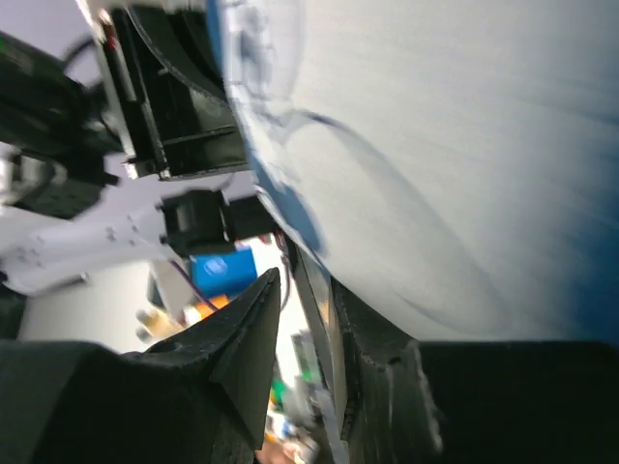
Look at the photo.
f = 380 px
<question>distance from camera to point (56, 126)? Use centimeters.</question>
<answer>about 27.2 cm</answer>
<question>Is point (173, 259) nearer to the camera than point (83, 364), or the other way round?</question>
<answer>point (83, 364)</answer>
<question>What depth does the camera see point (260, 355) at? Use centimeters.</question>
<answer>about 10.6 cm</answer>
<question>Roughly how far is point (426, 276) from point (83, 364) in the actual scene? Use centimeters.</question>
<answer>about 7.3 cm</answer>
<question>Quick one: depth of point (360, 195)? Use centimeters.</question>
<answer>about 10.7 cm</answer>
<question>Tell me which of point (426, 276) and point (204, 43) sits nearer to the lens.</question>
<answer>point (426, 276)</answer>
